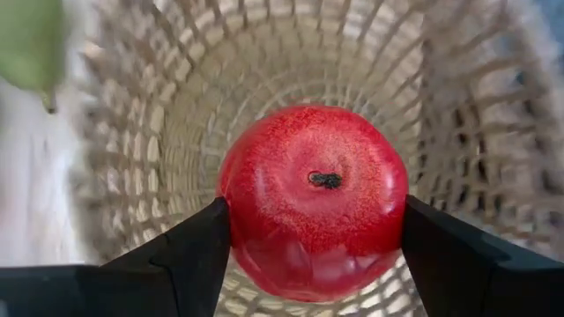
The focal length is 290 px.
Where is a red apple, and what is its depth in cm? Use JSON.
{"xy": [312, 186], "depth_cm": 9.2}
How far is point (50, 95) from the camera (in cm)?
25.6
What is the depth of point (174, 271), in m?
0.064
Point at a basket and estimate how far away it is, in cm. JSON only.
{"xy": [265, 51], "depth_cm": 30.9}
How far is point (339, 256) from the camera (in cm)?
9.2
